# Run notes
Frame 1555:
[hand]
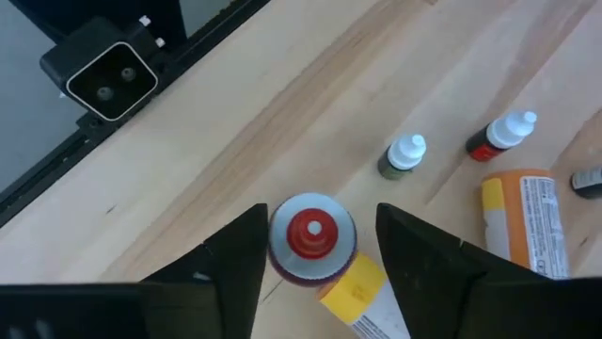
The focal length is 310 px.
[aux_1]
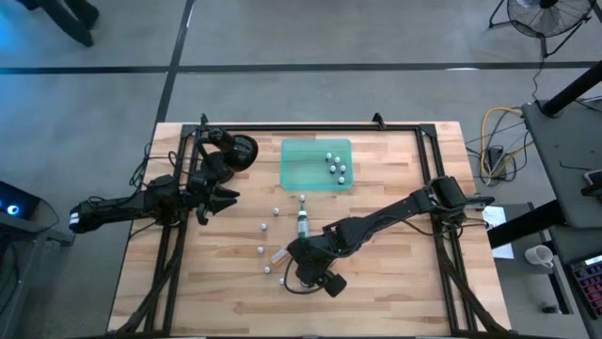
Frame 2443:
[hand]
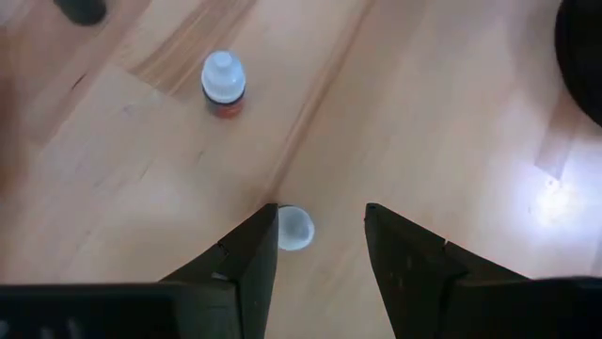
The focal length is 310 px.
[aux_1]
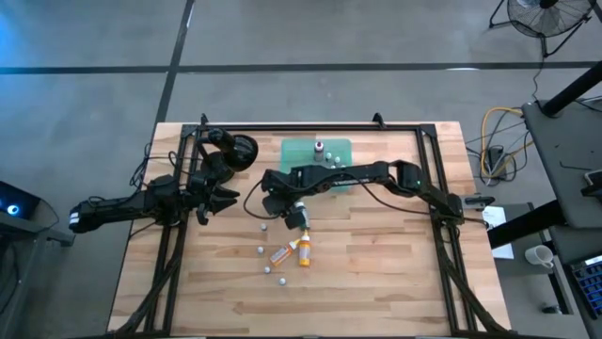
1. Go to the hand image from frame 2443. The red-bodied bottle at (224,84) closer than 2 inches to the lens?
no
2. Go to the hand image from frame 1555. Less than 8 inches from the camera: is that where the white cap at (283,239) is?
yes
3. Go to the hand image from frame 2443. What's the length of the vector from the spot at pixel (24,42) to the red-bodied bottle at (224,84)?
It's about 3.9 inches.
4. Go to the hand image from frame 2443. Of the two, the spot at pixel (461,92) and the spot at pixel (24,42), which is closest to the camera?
I'd say the spot at pixel (24,42).
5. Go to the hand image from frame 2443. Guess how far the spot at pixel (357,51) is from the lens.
6.9 inches, roughly.
